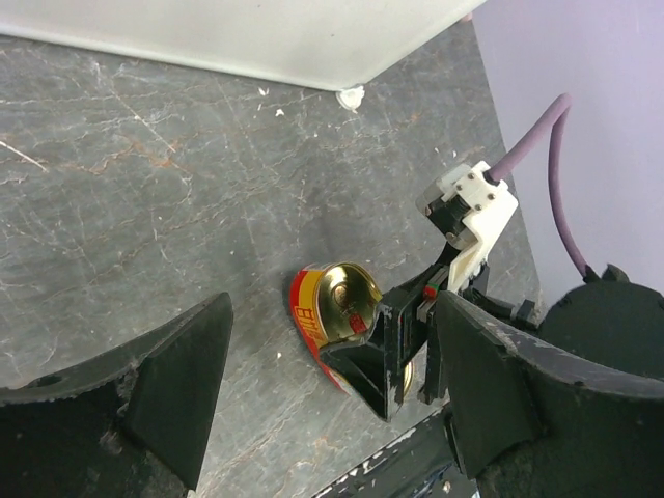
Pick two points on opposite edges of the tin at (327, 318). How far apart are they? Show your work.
Actual size ≈ 8.9 cm
Opposite edges: (315, 359), (345, 263)
Size in pixels = √((345 - 315)² + (359 - 263)²) = 101 px
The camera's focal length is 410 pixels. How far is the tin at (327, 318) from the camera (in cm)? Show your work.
Depth = focal length × actual size / size in pixels = 410 × 8.9 / 101 = 36.1 cm
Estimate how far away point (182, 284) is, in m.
0.31
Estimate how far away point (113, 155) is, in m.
0.29
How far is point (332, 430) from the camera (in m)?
0.37
